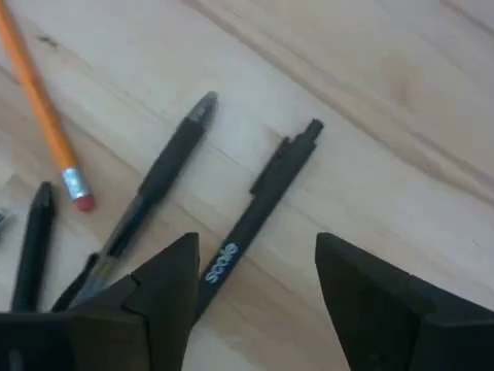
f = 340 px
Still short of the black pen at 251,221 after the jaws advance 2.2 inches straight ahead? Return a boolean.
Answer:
false
